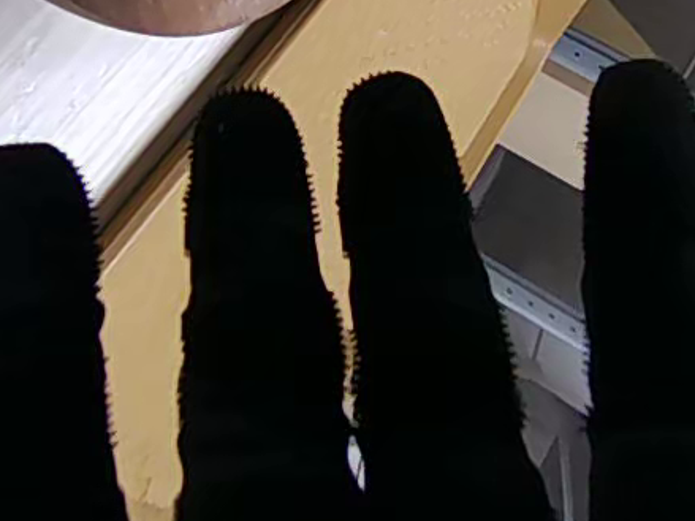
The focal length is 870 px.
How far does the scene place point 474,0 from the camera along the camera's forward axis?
1.178ft

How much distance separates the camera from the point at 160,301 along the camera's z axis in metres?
0.237

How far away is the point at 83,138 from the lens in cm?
17.9

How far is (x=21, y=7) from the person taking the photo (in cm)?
14.5

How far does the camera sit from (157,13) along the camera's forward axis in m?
0.154

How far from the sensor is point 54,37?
156 millimetres

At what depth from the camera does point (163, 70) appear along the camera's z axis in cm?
19.0

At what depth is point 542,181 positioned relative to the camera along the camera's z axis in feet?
2.047

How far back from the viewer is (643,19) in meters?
0.618
